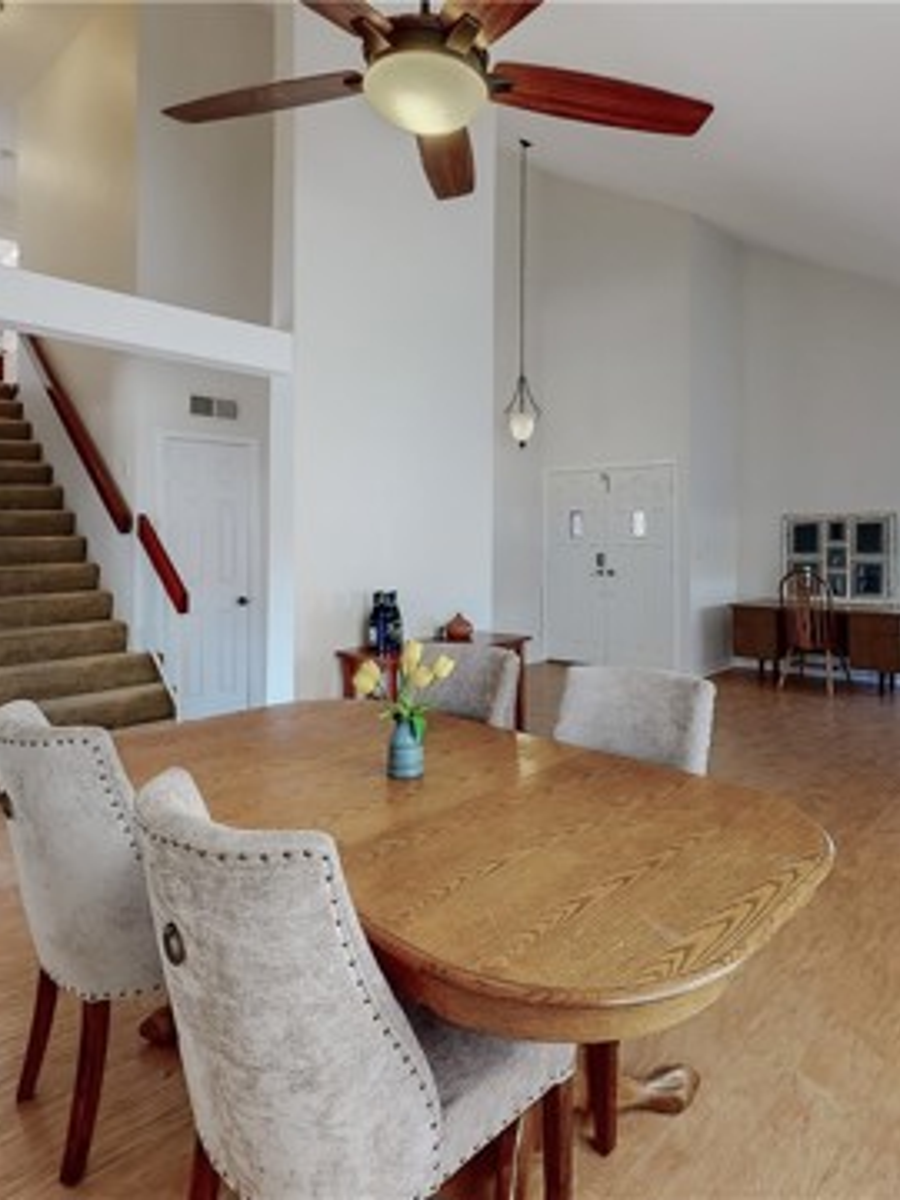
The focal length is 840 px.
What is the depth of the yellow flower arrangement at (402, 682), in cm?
201.0
